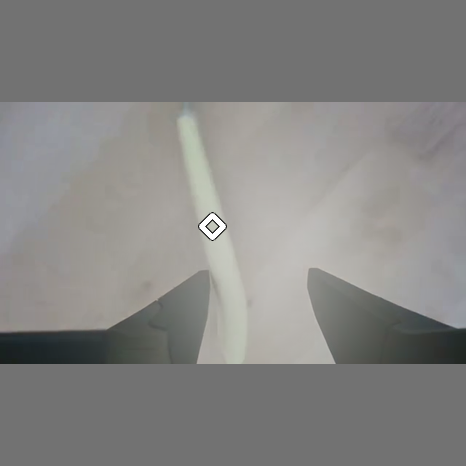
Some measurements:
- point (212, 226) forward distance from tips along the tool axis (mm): 7
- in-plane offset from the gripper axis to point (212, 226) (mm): 21 left, then 22 up
